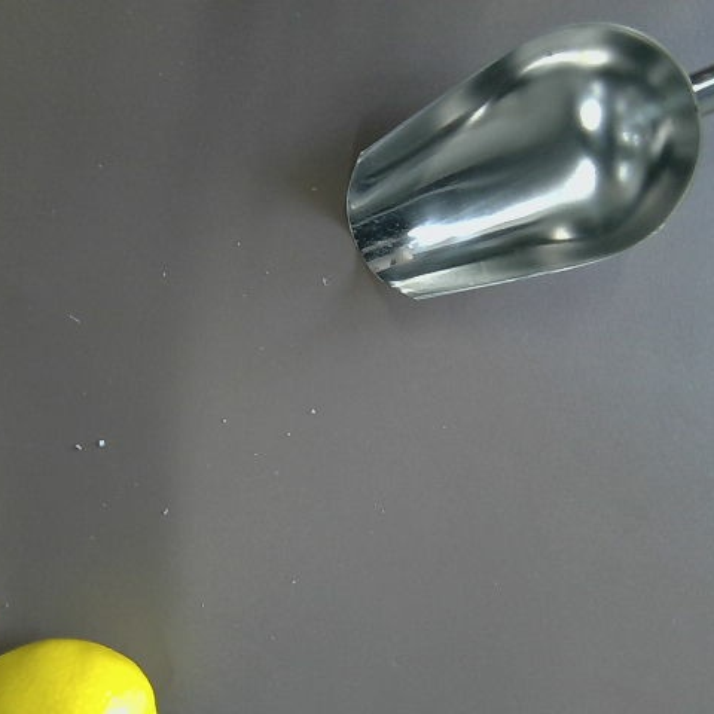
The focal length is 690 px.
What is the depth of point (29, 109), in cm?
31.3
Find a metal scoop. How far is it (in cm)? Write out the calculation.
Position in the image: (522, 158)
Edges: (528, 44), (622, 250)
Span in pixels = sqrt((622 - 528)^2 + (250 - 44)^2) = 226 px
Physical span: about 10.0 cm
Depth = focal length * physical span / span in pixels = 690 * 10.0 / 226 = 30.5 cm
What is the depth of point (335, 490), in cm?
34.3
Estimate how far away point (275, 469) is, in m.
0.340
